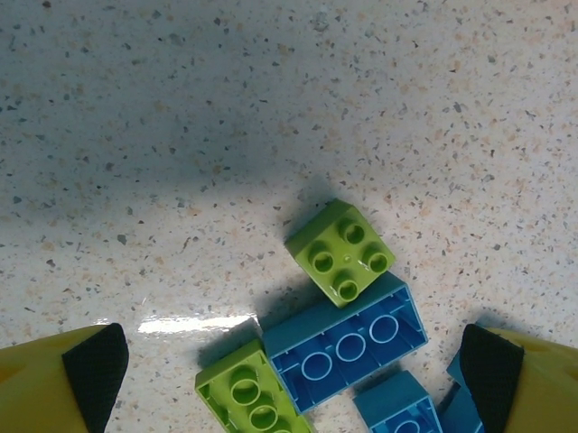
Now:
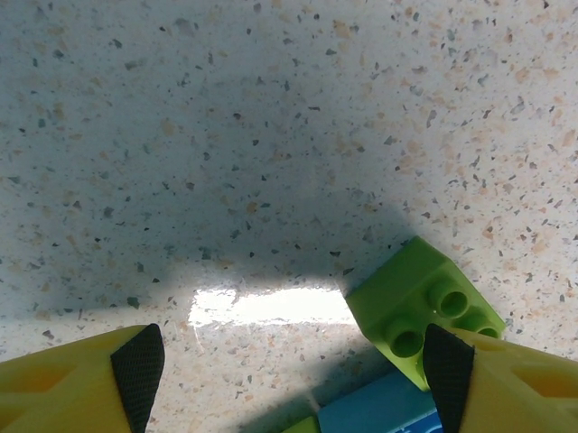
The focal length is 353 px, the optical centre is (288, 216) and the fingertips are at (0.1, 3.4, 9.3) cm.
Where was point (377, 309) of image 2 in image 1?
[305, 244]
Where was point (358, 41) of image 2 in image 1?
[293, 58]
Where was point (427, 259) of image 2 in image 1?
[340, 209]
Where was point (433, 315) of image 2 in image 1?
[341, 242]
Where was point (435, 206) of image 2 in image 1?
[349, 176]
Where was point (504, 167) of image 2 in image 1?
[396, 151]
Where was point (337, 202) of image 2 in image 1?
[279, 169]
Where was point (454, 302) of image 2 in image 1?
[355, 233]
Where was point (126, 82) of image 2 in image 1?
[132, 73]
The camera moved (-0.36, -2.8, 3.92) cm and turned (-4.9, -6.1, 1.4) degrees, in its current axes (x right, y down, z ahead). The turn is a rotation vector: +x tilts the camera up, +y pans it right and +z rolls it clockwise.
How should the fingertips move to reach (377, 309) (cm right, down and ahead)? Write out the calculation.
Match in image 1: (305, 244)
Lens distortion: small
Corrected for the turn = (305, 244) rotated by (4.9, 6.1, -1.4) degrees = (343, 213)
Shift in y = 213 - 309 = -96 px
Pixels from centre = 213 - 216 = -3 px
Depth = (focal length * move down - pixels from centre * move ahead) / shift = (353 * (-2.8) - (-3) * 3.92) / (-96) = (-988.4 - (-11.76)) / (-96) = -976.64 / (-96) = 10.2 cm
Right of the camera = (x - centre x) * depth / focal length = (377 - 288) * 10.2 / 353 = 2.6 cm
Down from the camera = (y - centre y) * depth / focal length = (309 - 216) * 10.2 / 353 = 2.7 cm
Offset = (right, down, depth) - fingertips = (2.6, 2.7, 10.2) - (0.1, 3.4, 9.3) = (2.5, -0.7, 0.9) cm
Would closing now pinch that exact spot? maybe
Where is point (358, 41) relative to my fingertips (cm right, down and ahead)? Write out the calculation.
Match in image 1: (293, 58)
Lens distortion: small
Corrected for the turn = (293, 58) rotated by (4.9, 6.1, -1.4) degrees = (327, 18)
Shift in x = 327 - 358 = -31 px
Pixels from centre = 327 - 288 = 39 px
Depth = (focal length * move right - pixels from centre * move ahead) / shift = (353 * (-0.36) - 39 * 3.92) / (-31) = (-127.08 - 152.88) / (-31) = -279.96 / (-31) = 9.0 cm
Right of the camera = (x - centre x) * depth / focal length = (358 - 288) * 9.0 / 353 = 1.8 cm
Down from the camera = (y - centre y) * depth / focal length = (41 - 216) * 9.0 / 353 = -4.5 cm
Offset = (right, down, depth) - fingertips = (1.8, -4.5, 9.0) - (0.1, 3.4, 9.3) = (1.7, -7.9, -0.3) cm
Would closing now pinch that exact spot? no
